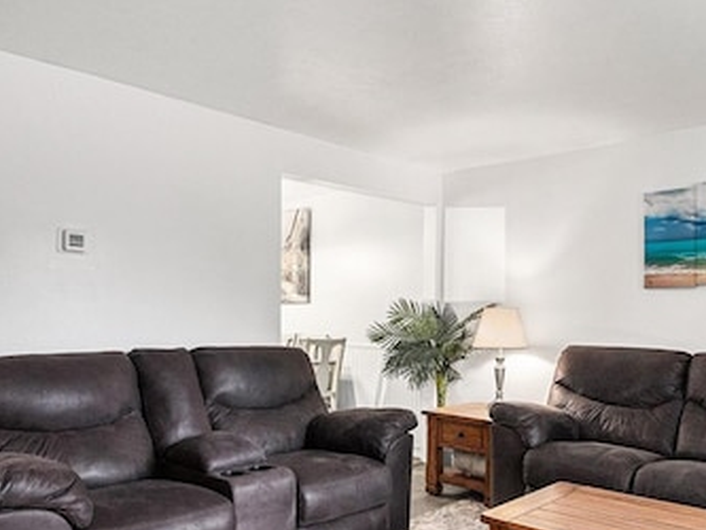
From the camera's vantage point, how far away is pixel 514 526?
7.90 feet

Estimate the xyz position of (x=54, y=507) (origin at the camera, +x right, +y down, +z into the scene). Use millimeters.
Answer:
(-1002, 818, 2198)

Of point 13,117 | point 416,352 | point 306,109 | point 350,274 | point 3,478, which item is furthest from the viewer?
point 350,274

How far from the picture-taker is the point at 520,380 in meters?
5.05

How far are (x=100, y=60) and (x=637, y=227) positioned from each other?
3.43 m

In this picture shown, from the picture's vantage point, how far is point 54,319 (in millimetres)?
3390

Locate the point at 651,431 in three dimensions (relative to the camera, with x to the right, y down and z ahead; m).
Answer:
(1.71, 0.95, 3.70)

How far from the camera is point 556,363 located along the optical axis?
15.6 ft

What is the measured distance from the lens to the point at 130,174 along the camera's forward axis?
3.76 meters

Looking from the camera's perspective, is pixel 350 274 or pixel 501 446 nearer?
pixel 501 446

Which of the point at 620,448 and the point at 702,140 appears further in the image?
the point at 702,140

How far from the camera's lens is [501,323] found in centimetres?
482

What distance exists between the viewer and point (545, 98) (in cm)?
383

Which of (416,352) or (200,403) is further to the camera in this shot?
(416,352)

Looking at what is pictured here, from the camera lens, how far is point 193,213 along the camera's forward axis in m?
4.02

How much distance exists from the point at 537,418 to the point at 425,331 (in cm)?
155

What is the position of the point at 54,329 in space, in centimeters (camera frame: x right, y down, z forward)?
(-150, 34, 339)

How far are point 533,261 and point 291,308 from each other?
279 cm

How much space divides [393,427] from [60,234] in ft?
6.43

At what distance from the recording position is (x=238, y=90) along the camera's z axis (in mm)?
3817

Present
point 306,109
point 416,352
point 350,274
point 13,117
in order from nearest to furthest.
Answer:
1. point 13,117
2. point 306,109
3. point 416,352
4. point 350,274

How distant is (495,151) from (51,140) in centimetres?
300

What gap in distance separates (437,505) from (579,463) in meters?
1.16
